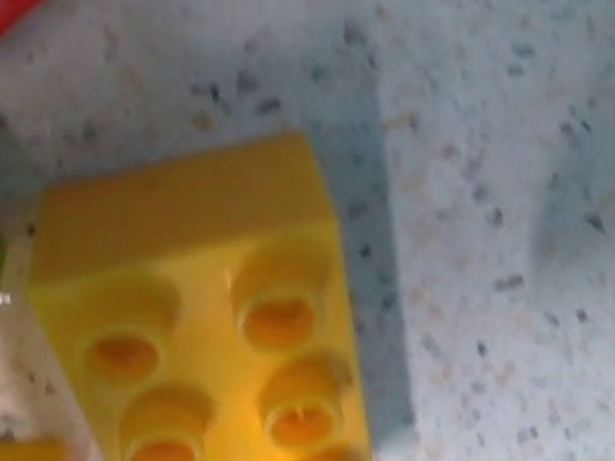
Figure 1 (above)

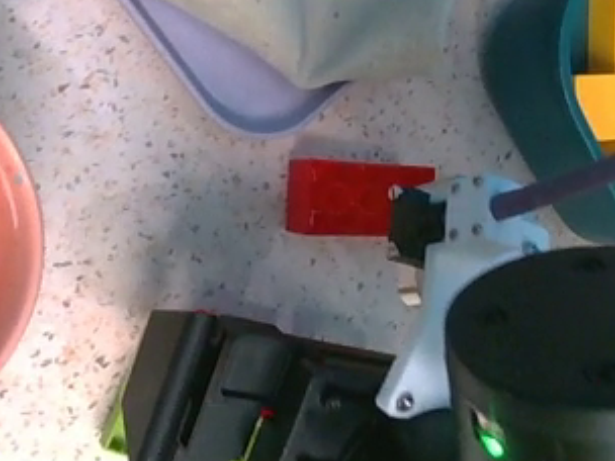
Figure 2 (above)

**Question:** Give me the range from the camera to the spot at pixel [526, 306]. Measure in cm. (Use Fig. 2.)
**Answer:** 15.7

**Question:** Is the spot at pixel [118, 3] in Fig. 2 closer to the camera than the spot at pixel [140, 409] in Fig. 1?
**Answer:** no

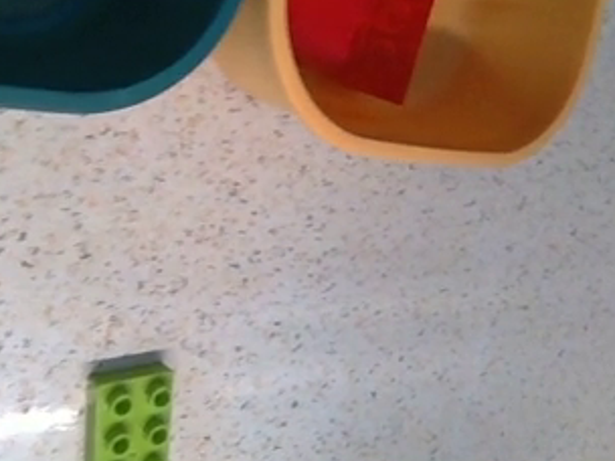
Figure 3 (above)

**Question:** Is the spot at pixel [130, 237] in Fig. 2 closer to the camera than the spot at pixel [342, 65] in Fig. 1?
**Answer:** no

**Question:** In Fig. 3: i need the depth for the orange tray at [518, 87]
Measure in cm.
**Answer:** 33.6

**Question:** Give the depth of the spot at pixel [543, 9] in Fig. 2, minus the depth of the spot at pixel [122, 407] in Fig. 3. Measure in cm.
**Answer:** 5.3

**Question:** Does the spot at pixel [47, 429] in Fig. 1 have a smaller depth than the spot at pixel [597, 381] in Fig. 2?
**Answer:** yes

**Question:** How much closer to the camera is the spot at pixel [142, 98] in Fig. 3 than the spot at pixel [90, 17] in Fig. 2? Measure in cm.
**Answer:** 9.8

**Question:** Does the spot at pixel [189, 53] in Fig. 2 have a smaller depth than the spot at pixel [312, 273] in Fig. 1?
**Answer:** no

